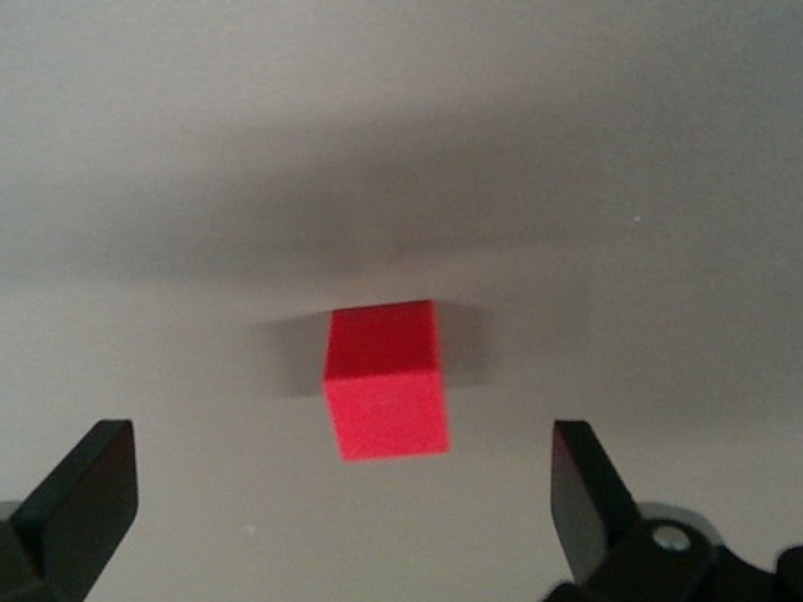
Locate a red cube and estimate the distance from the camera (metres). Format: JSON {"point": [387, 382], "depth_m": 0.203}
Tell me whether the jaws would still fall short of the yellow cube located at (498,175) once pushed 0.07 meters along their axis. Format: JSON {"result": null}
